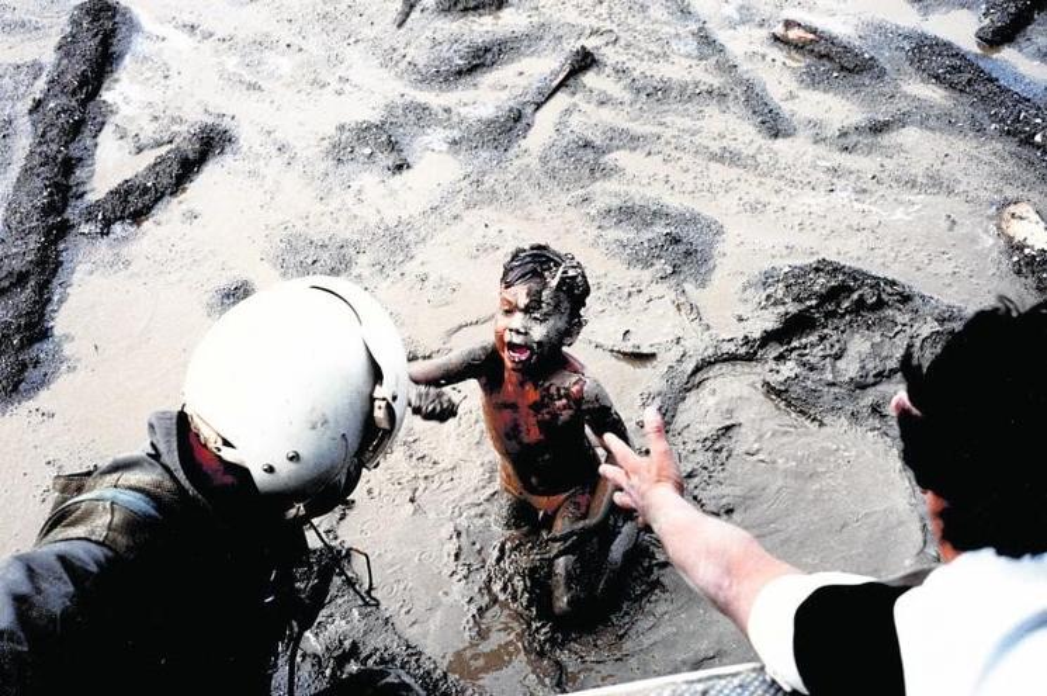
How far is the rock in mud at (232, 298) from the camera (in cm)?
549.6
